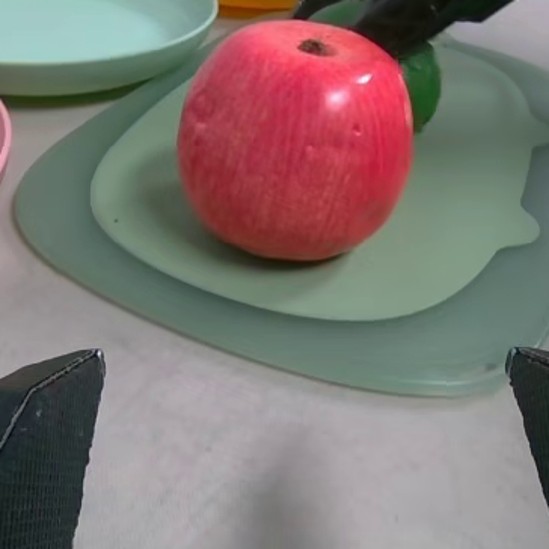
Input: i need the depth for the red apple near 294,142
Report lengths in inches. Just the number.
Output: 6.5
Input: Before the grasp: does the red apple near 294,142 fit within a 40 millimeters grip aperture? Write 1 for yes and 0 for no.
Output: 0
